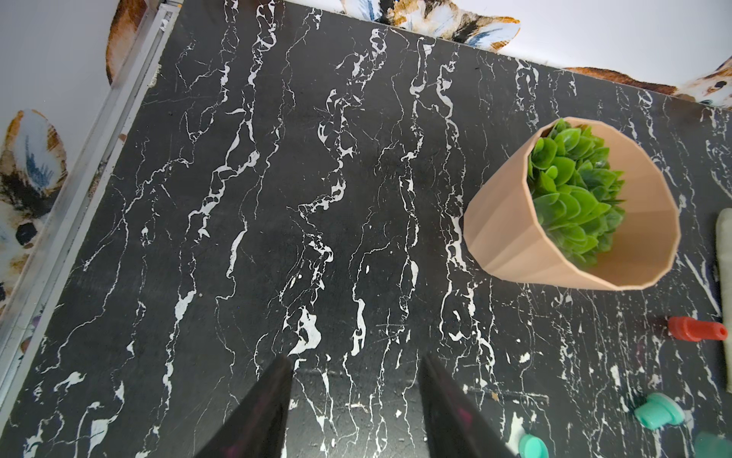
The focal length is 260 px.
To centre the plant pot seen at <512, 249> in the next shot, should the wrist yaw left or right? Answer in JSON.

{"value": "right"}

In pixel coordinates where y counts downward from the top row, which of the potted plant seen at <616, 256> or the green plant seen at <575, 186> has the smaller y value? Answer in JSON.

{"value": "the green plant"}

